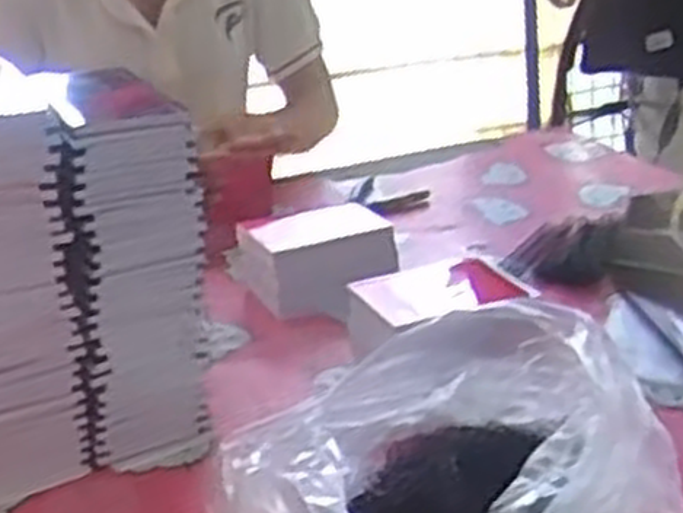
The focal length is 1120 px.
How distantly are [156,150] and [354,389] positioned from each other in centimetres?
21.0

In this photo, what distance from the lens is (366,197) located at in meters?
1.37

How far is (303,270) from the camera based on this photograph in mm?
1044

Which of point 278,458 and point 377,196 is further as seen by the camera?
point 377,196

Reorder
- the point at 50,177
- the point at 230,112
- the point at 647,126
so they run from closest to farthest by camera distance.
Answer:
1. the point at 50,177
2. the point at 230,112
3. the point at 647,126

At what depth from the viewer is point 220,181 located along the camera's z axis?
123.7 centimetres

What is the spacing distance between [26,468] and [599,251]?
0.66 meters

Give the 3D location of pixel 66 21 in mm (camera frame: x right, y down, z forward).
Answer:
(-335, -286, 1375)

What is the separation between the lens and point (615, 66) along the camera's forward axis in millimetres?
2359

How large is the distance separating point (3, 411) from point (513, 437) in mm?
352

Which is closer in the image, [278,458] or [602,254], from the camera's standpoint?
[278,458]

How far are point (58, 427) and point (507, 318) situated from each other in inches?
12.86

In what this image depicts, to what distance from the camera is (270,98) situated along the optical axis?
1.56m

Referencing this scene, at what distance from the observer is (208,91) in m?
1.43

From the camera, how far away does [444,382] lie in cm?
79.9

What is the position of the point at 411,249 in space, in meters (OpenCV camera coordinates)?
(0.079, -0.007, 1.270)

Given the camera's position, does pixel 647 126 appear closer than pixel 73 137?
No

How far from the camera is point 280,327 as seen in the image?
1032 mm

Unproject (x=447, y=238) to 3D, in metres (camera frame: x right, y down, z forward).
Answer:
(0.121, -0.020, 1.277)

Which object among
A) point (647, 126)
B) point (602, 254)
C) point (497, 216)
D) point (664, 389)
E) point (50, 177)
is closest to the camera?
point (50, 177)

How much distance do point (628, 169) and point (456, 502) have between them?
88.4cm

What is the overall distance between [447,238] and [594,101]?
131.8 centimetres

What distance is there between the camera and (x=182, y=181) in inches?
30.50
